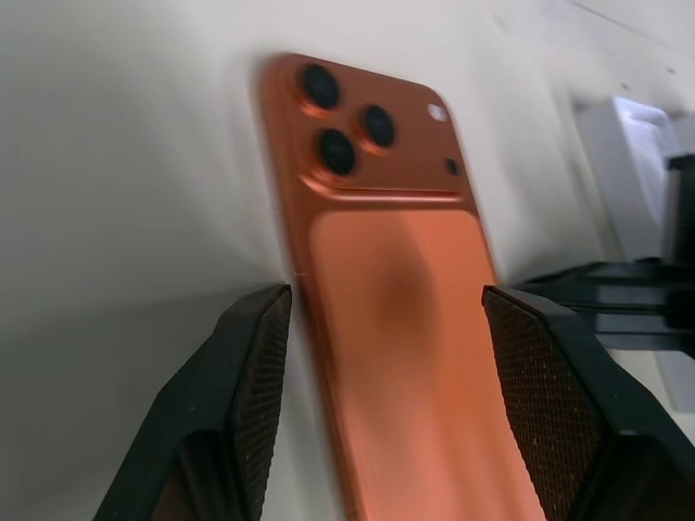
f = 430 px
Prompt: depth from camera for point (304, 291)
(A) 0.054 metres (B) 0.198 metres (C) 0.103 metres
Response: C

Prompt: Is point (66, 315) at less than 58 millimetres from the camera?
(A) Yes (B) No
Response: B

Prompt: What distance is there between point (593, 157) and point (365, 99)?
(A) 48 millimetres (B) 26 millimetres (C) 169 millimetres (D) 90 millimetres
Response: C

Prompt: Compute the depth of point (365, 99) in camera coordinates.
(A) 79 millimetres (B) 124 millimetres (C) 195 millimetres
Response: B

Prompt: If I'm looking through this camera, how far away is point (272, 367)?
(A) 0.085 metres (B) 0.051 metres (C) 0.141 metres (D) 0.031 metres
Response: A

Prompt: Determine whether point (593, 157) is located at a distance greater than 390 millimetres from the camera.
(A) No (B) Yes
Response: A

